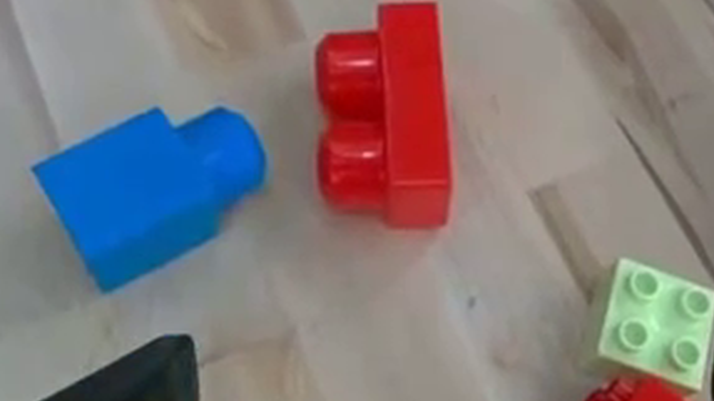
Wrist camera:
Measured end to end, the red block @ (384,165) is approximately 2.6 inches.
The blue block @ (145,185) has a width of 2.2 inches.
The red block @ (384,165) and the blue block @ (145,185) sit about 2.6 inches from each other.
